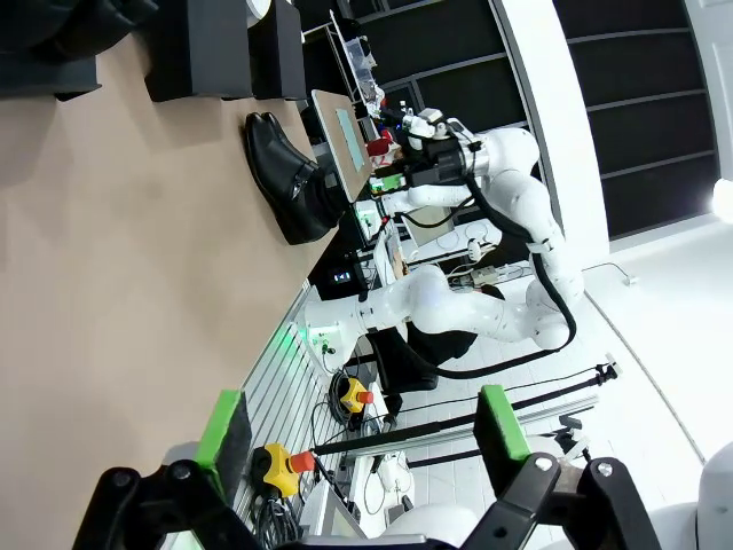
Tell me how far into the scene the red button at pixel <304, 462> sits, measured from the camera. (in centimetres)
68.5
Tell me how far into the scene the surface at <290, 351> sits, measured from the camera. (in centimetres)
98.1
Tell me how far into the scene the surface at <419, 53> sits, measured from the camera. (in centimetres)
374.7
